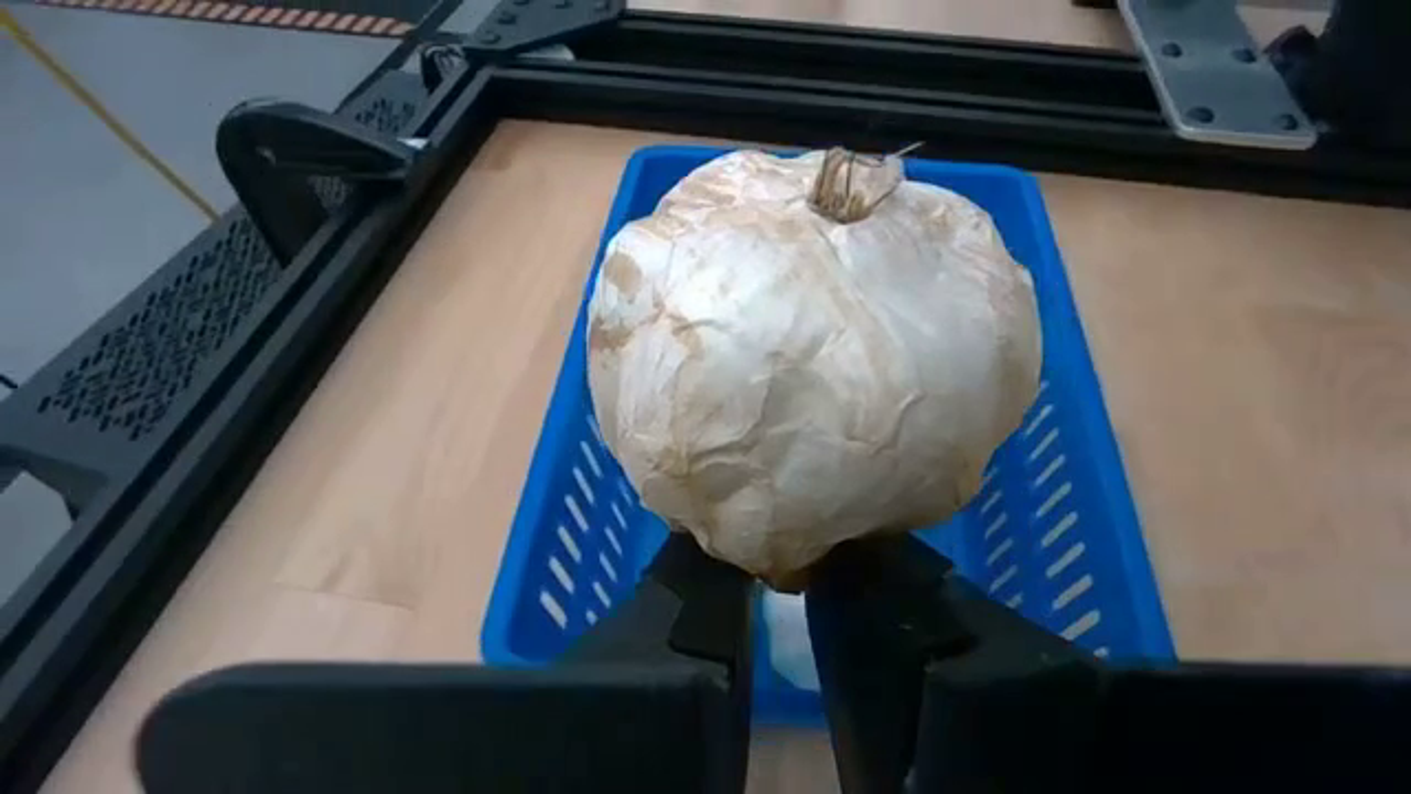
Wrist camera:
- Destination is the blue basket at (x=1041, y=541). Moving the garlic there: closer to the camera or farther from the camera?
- Farther
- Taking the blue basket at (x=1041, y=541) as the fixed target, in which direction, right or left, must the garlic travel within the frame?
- Right
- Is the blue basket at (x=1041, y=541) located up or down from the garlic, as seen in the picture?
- Down
